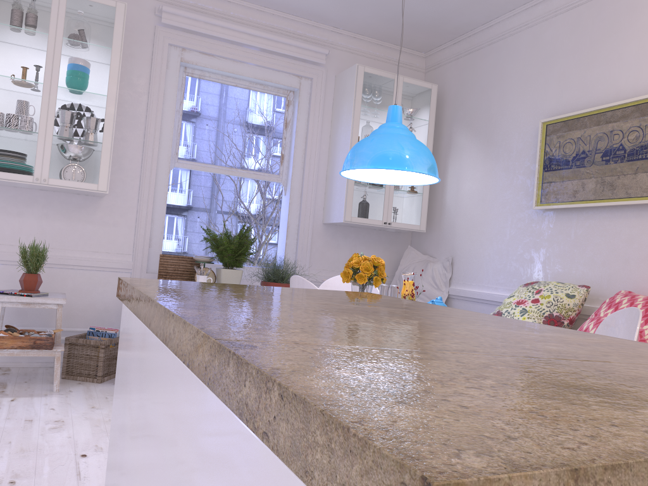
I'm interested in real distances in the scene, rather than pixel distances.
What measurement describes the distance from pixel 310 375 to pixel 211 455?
16 centimetres

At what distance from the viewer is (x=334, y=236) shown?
16.3ft

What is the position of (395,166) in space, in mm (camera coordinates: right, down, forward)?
(366, -392, 2889)

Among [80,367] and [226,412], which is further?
[80,367]

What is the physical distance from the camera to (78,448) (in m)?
2.47

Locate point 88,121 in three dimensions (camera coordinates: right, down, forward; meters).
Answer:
(-1.56, -0.81, 3.73)

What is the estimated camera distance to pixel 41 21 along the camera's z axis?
360cm

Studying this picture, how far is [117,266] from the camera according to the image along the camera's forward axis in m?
4.16

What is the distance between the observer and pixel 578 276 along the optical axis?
3.60 metres

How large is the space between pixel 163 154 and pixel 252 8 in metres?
1.40

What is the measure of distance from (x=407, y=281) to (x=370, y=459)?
9.07 feet

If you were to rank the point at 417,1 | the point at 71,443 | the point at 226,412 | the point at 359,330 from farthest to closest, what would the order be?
the point at 417,1 → the point at 71,443 → the point at 359,330 → the point at 226,412

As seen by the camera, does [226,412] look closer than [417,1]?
Yes

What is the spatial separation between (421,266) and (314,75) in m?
1.90

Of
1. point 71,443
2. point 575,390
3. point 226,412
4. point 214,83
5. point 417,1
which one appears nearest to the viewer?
point 575,390

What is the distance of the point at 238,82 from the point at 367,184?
1.38 m

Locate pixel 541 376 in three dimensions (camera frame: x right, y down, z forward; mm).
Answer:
(178, 110, 461)

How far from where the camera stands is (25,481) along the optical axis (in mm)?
2087

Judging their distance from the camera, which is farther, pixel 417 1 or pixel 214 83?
pixel 214 83

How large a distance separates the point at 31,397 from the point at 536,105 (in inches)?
150

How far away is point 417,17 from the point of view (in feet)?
14.9

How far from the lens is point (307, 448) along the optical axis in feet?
1.02

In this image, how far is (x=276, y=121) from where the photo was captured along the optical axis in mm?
4877
